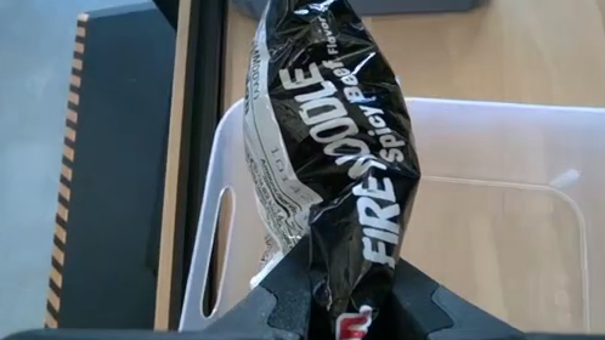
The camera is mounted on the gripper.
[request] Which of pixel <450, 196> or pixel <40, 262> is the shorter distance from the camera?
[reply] Pixel <450, 196>
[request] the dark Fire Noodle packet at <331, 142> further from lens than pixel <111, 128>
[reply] No
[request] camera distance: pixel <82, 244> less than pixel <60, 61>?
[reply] Yes
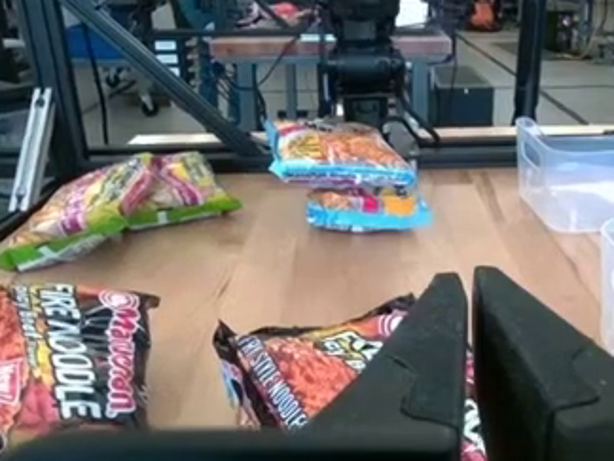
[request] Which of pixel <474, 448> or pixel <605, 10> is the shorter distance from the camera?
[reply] Pixel <474, 448>
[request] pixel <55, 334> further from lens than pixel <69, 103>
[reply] No
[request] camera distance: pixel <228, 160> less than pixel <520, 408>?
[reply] No
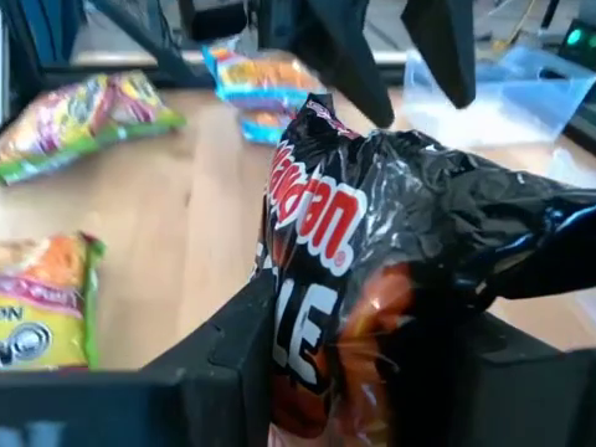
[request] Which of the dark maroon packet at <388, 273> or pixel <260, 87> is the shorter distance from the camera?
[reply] The dark maroon packet at <388, 273>
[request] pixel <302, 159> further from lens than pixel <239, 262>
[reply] No
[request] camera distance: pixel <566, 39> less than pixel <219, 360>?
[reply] No
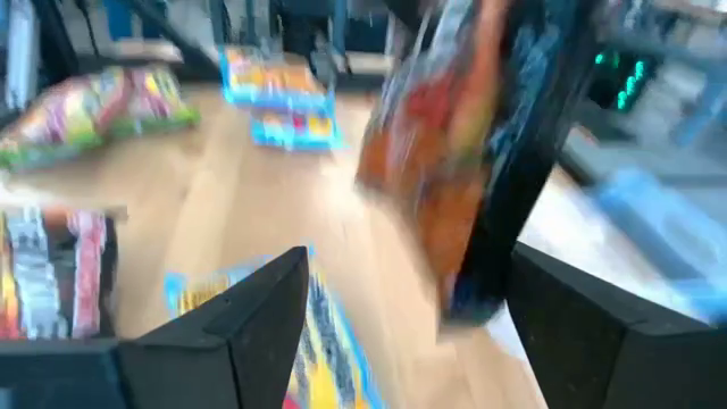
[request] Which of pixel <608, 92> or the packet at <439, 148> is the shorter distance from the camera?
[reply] The packet at <439, 148>
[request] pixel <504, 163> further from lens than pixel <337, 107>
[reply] No
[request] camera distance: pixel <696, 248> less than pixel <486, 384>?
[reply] No
